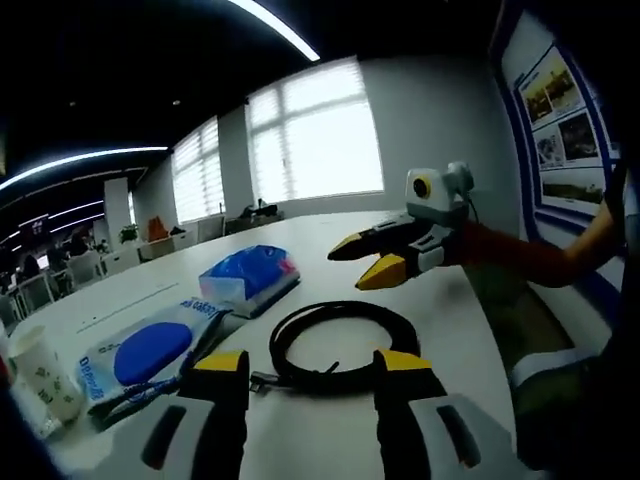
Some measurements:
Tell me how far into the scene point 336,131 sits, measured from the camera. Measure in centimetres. 217
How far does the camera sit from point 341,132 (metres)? 2.15
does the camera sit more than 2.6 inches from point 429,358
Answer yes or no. yes
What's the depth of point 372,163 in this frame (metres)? 2.09
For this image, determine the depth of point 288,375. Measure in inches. 6
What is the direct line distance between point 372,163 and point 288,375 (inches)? 91
